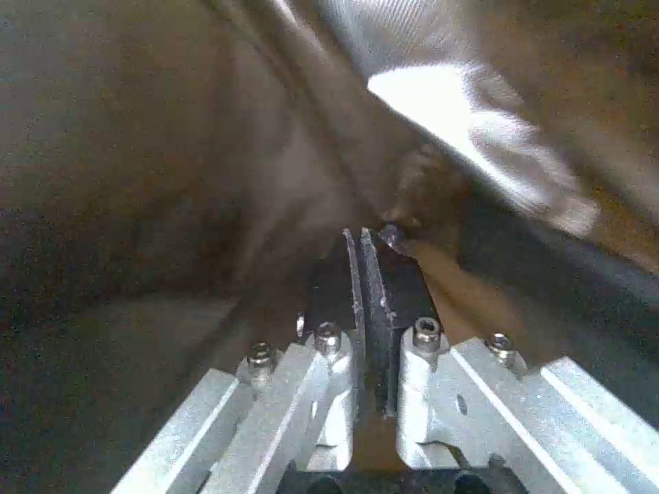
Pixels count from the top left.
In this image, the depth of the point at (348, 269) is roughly 12 centimeters.
